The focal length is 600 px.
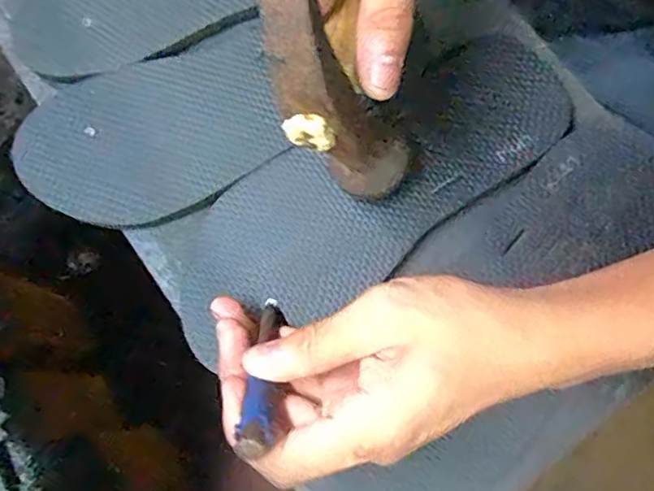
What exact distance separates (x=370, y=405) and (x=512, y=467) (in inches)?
4.63

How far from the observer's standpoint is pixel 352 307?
254 millimetres

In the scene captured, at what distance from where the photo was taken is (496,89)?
0.347m

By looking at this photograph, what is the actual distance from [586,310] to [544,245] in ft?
0.245

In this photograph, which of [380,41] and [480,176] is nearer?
[380,41]

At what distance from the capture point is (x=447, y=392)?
238 mm

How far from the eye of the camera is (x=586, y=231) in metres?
0.319

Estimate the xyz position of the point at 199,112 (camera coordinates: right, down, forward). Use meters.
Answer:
(-0.075, -0.078, 0.353)

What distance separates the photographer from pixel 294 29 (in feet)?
0.697

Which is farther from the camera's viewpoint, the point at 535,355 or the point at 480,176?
the point at 480,176

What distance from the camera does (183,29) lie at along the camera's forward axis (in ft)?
1.192

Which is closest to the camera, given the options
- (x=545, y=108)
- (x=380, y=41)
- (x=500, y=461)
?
(x=380, y=41)

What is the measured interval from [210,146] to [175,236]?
0.055m

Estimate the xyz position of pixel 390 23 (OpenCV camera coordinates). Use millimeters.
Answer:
(25, -89, 241)

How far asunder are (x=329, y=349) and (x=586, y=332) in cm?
10.8

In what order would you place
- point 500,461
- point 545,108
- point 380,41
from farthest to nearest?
point 545,108, point 500,461, point 380,41

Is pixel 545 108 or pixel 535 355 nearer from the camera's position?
pixel 535 355

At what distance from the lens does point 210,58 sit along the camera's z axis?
1.172 feet

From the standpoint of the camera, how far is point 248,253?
33.0 cm

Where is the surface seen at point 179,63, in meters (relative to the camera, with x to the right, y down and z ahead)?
(-0.088, -0.109, 0.360)

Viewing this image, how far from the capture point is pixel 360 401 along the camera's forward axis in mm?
235

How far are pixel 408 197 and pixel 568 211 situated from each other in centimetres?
8.6

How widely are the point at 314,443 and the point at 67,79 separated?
268mm
